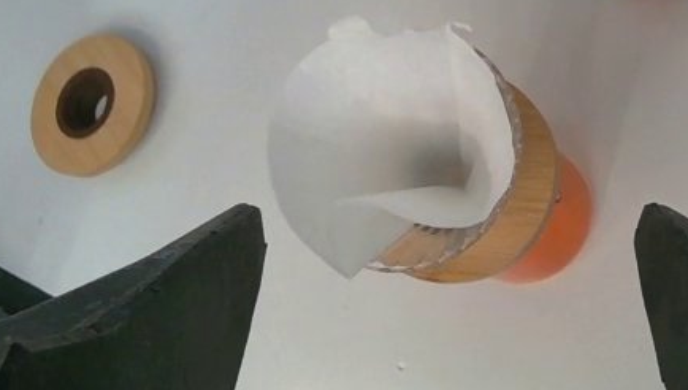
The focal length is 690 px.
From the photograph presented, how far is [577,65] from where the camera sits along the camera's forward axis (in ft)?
1.404

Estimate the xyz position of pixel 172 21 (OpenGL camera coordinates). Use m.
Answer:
(-0.144, 0.149, -0.602)

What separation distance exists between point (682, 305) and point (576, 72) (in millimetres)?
344

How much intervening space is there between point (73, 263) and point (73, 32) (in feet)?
0.691

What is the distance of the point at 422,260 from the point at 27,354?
7.17 inches

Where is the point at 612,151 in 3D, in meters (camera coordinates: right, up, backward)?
(0.169, 0.027, -0.410)

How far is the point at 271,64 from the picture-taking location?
0.546m

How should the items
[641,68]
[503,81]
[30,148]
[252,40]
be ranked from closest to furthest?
1. [503,81]
2. [641,68]
3. [252,40]
4. [30,148]

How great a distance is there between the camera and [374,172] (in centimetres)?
27.6

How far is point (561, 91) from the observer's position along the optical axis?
1.413ft

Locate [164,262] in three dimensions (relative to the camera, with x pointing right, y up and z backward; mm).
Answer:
(-27, -10, -112)

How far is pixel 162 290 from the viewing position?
0.338 ft

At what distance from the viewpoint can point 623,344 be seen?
0.392 metres

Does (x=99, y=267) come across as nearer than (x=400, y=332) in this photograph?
No

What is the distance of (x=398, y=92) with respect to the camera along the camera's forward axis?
10.30 inches

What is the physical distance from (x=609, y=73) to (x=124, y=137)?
0.374m

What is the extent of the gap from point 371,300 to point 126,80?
27.4cm

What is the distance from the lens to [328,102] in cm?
27.2

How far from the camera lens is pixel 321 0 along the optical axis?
53.3cm

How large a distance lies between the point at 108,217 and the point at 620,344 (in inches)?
16.28

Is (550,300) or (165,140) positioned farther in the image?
(165,140)

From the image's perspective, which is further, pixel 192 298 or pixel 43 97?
pixel 43 97

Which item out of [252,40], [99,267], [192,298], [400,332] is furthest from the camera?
[99,267]
